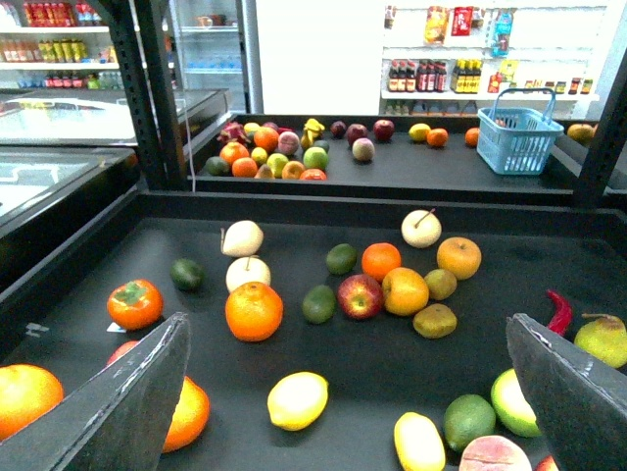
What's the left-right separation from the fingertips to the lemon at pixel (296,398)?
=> Should be 3.1 centimetres to the left.
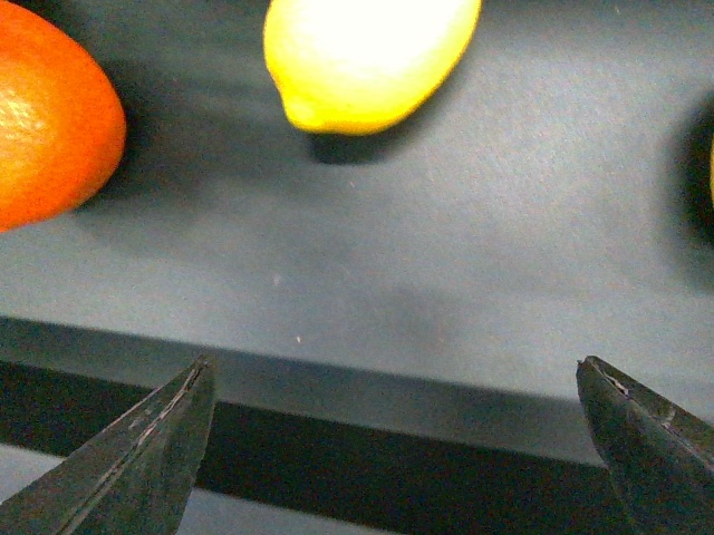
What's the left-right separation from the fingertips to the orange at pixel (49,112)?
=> Should be 11.9 centimetres to the left.
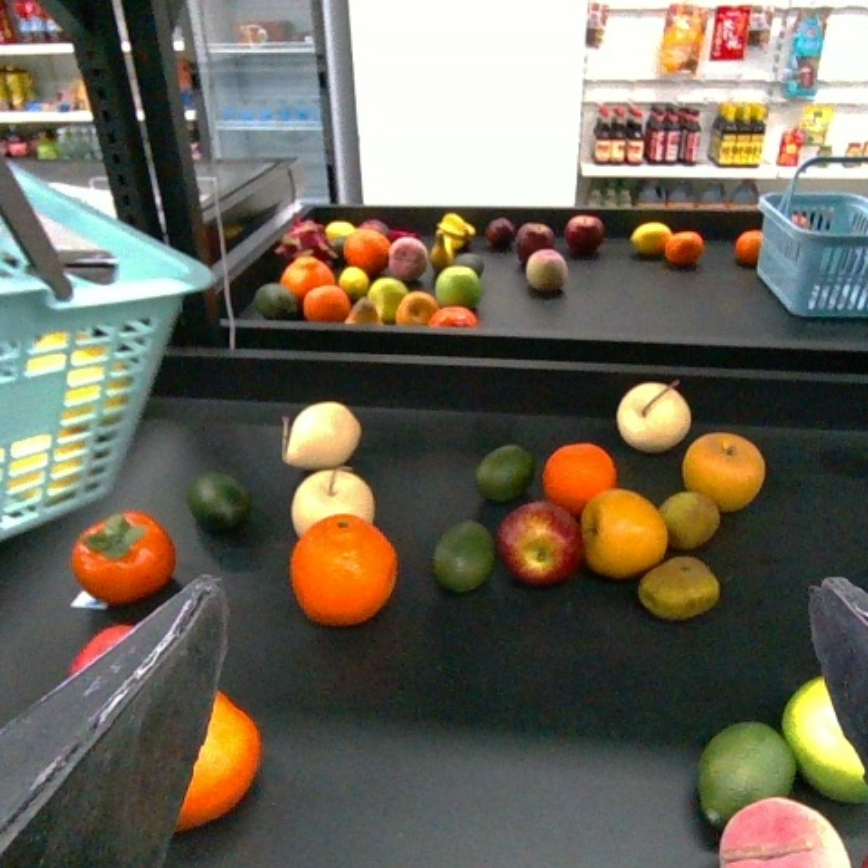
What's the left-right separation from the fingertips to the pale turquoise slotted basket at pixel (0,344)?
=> Should be 26.2 centimetres to the left.
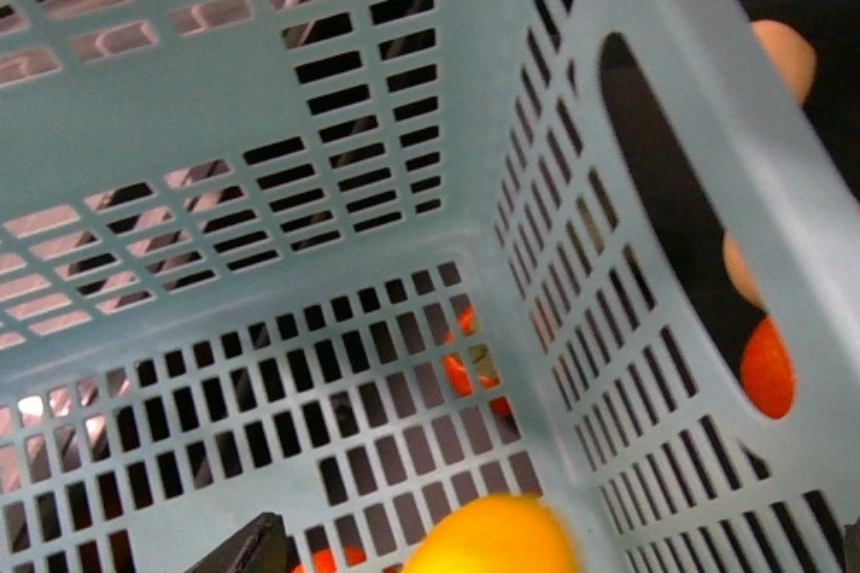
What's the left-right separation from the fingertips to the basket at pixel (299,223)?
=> Should be 10.0 centimetres to the left.
